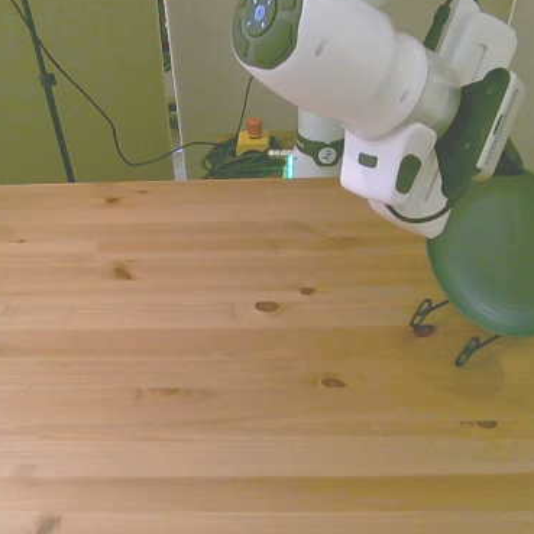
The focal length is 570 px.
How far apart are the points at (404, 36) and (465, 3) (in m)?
0.091
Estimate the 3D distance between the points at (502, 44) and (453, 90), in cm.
9.5
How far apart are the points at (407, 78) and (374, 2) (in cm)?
7.1
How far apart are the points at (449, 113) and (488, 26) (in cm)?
9.7
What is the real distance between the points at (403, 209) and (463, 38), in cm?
14.8
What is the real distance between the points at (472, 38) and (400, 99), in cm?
11.1
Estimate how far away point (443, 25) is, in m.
0.467
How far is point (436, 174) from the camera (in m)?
0.496
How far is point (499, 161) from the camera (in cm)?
55.1
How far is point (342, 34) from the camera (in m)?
0.369
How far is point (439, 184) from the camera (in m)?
0.501
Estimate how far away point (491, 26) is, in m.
0.478
